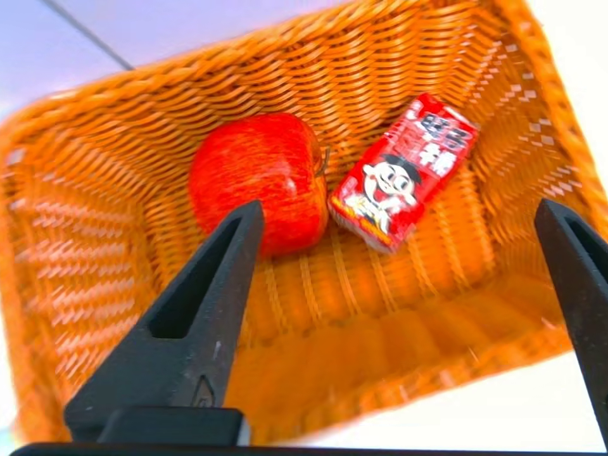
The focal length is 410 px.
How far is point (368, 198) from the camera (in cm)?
24.3
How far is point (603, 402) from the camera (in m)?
0.082
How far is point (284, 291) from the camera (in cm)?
27.0
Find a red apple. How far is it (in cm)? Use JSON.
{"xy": [259, 159], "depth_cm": 22.2}
